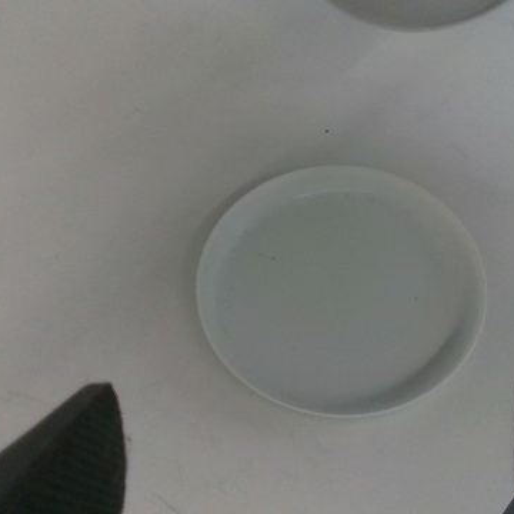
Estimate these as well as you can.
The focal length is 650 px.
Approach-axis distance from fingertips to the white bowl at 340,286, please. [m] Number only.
0.306
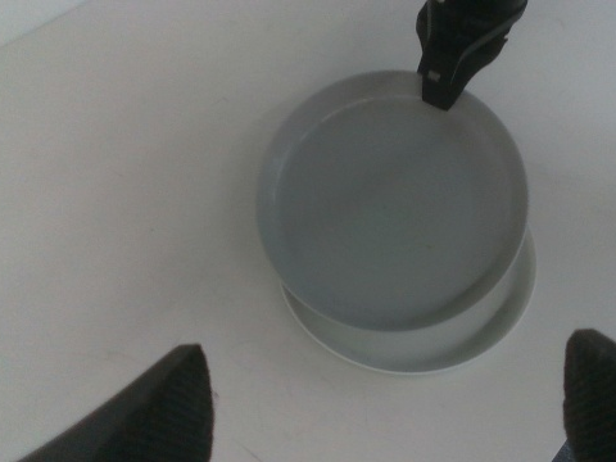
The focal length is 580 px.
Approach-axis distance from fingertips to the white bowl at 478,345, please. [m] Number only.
0.232
